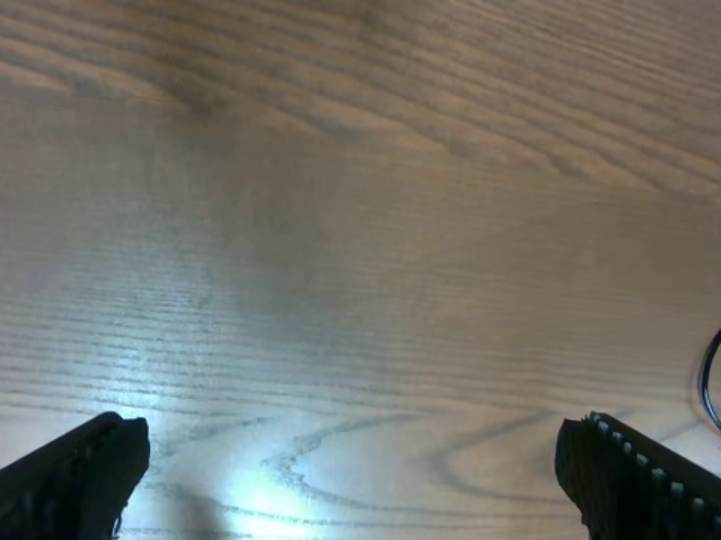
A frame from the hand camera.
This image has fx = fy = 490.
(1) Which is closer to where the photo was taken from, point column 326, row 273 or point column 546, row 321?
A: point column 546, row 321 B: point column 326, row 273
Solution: B
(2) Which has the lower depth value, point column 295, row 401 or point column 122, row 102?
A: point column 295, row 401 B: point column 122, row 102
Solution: B
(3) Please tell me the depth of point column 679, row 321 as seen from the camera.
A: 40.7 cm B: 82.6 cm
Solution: A
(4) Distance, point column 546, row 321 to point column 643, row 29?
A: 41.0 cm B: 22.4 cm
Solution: B
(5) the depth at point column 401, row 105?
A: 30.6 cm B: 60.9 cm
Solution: A
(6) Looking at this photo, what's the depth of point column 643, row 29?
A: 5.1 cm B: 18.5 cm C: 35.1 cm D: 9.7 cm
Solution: C
